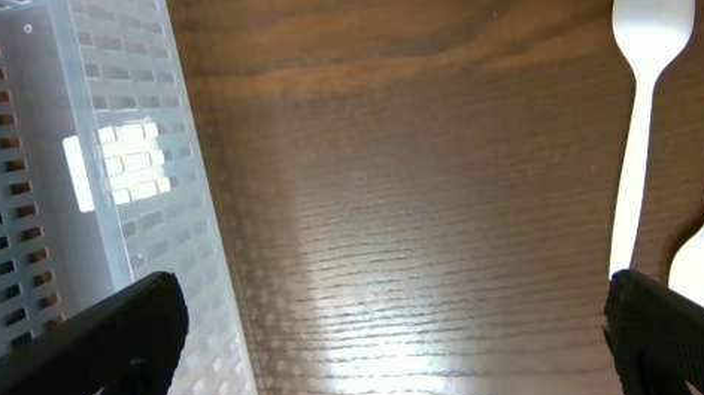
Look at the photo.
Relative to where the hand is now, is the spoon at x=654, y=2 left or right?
Right.
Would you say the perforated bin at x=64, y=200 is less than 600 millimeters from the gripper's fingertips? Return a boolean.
True
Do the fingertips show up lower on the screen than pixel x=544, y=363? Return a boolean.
False.
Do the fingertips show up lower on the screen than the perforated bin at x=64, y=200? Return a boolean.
True.
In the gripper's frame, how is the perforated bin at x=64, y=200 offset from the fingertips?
Left: 19.3 centimeters, then down: 8.4 centimeters, then forward: 17.1 centimeters.
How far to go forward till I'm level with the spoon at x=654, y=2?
16.5 centimeters.
